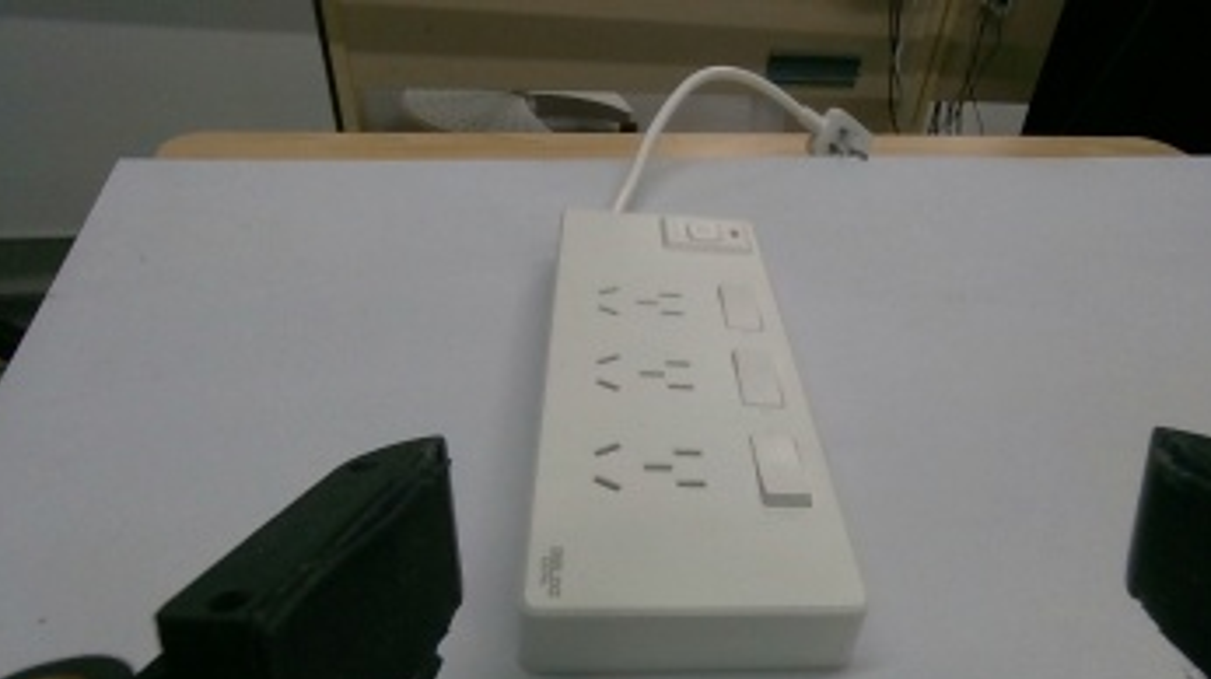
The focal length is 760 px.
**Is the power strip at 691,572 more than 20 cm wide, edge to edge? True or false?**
False.

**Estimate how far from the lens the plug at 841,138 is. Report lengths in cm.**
Approx. 50.9 cm.

